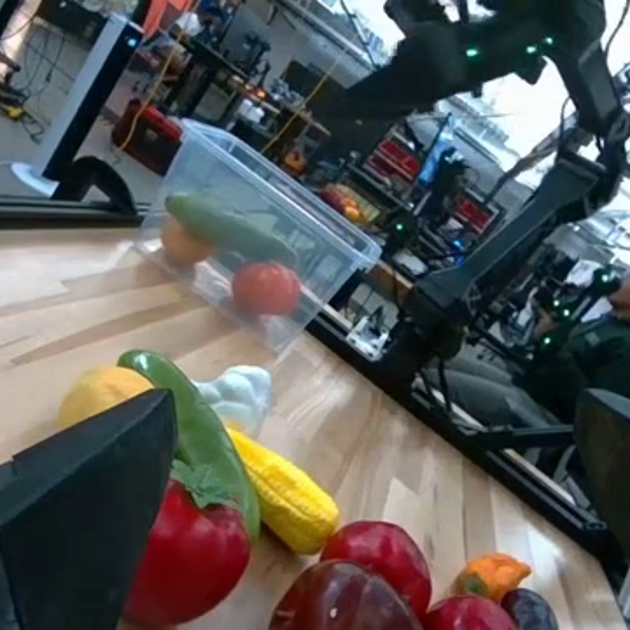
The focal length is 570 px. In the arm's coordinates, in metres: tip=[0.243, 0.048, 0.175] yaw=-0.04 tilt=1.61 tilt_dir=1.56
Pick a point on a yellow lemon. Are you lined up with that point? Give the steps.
Yellow lemon: at (107, 385)
Spot straight below the gripper: below the picture
Gap right in the picture ≈ -0.067 m
Gap up in the picture ≈ 0.188 m
Picture right, in the arm's axes = (cos(yaw), sin(yaw)) = (cos(-0.04), sin(-0.04)) = (0.999, -0.040)
Picture up, in the arm's axes = (-sin(yaw), cos(yaw)) = (0.040, 0.999)
Move = gap right × picture right + gap up × picture up = -0.067 × (0.999, -0.040) + 0.188 × (0.040, 0.999) = (-0.059, 0.190) m
Target = tip + move = (0.243, 0.048) + (-0.059, 0.190) = (0.184, 0.238) m
Distance to move = √((-0.059)² + 0.190²) = 0.199 m
Lined up (within 0.02 m)? 0.199 ≥ 0.02, so no
